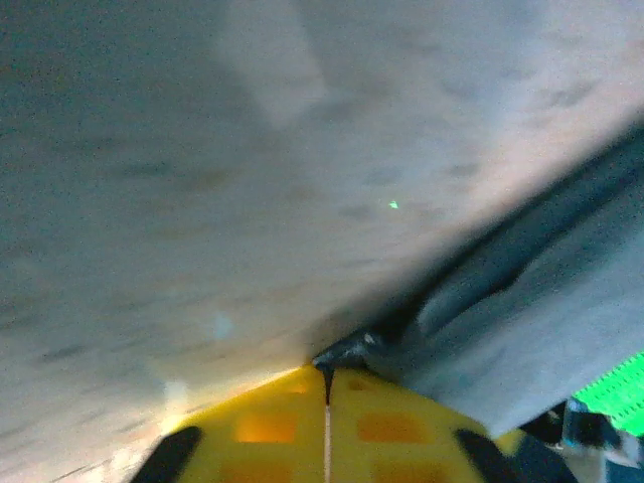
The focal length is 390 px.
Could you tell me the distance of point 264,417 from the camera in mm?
71

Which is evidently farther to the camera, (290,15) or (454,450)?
(454,450)

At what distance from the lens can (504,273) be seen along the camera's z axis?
7.9 cm

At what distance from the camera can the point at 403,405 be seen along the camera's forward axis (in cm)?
7.1

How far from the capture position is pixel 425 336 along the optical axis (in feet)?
0.260

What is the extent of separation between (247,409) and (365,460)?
2.4 centimetres

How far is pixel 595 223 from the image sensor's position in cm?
7.8

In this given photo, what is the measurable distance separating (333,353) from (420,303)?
0.070 ft

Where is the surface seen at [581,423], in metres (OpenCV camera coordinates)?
(0.188, 0.132, 0.281)

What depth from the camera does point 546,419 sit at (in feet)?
0.976

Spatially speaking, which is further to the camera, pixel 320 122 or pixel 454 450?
pixel 454 450

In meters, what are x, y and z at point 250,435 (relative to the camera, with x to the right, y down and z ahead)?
(-0.013, 0.035, 0.070)

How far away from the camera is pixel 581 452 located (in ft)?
0.887

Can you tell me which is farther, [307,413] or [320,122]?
[307,413]

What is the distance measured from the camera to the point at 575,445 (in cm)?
27.3
